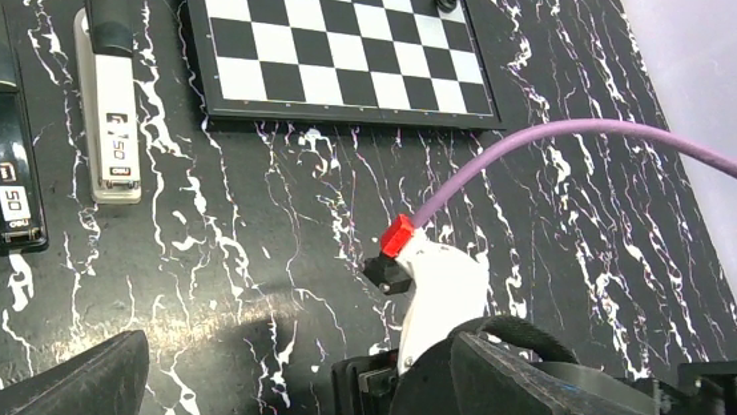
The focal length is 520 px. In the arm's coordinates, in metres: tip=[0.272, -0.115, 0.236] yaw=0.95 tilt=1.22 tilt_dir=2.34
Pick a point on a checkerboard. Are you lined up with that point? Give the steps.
Checkerboard: at (322, 39)
Where the gripper would land if lowered vertically: (149, 401)
Offset right in the picture ≈ 0.110 m
Offset up in the picture ≈ 0.310 m
Picture right, in the arm's axes = (cos(yaw), sin(yaw)) = (cos(0.95), sin(0.95)) = (0.582, 0.813)
Picture up, in the arm's axes = (-sin(yaw), cos(yaw)) = (-0.813, 0.582)
Move = offset right × picture right + offset up × picture up = 0.110 × (0.582, 0.813) + 0.310 × (-0.813, 0.582) = (-0.188, 0.270) m
Goal = tip + move = (0.272, -0.115) + (-0.188, 0.270) = (0.084, 0.155) m
Distance to move = √((-0.188)² + 0.270²) = 0.329 m
Lined up (within 0.02 m)? 0.329 ≥ 0.02, so no
